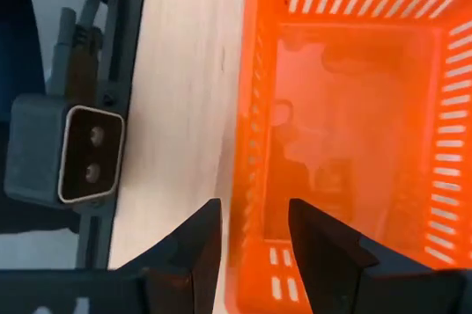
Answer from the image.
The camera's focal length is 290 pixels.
3 centimeters forward along the gripper axis — would that still leave it short of the orange basket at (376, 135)? (yes/no) Yes
Should you shift left or right to be lined up with the orange basket? Right.
